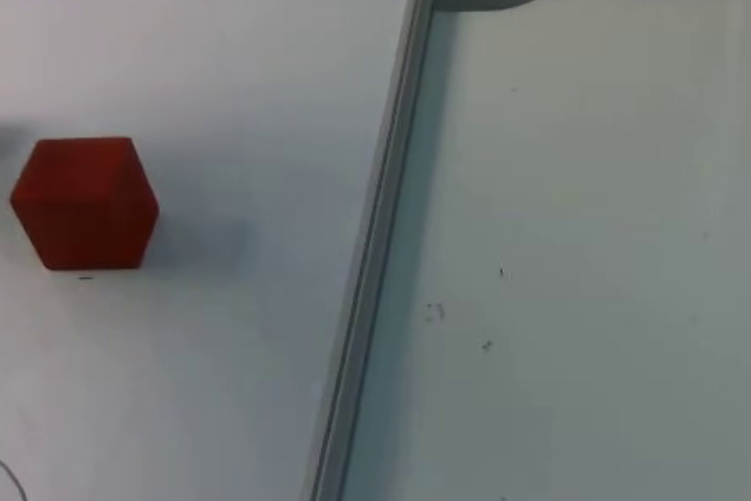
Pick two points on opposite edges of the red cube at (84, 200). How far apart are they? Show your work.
Actual span ≈ 6.7 cm
Endpoints: (82, 138), (87, 269)
Apparent span = √((87 - 82)² + (269 - 138)²) = 131 px
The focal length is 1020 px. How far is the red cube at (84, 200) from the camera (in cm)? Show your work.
Distance from the camera = focal length · actual span / apparent span = 1020 · 6.7 / 131 = 52.2 cm
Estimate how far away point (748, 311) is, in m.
0.52
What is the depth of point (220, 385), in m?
0.50
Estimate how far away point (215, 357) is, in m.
0.51
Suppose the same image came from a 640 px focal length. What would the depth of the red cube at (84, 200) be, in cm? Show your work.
Distance from the camera = focal length · actual span / apparent span = 640 · 6.7 / 131 = 32.7 cm
